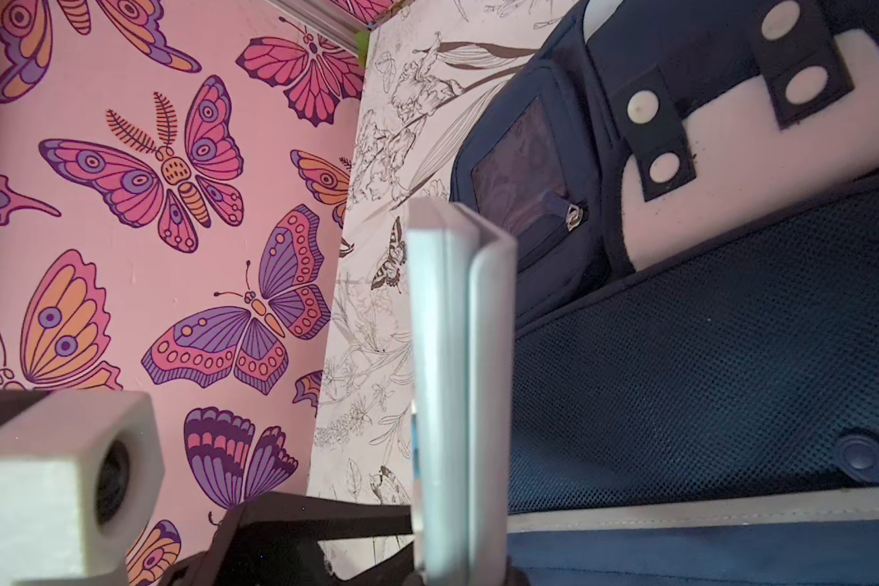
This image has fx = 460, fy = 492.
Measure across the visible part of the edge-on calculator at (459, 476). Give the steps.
Real span ≈ 1.7 cm
Opposite edges: (414, 476), (508, 476)
Span in pixels = 508 - 414 = 94 px
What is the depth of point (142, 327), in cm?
55.8
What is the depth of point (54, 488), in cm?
8.3
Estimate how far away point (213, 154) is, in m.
0.59
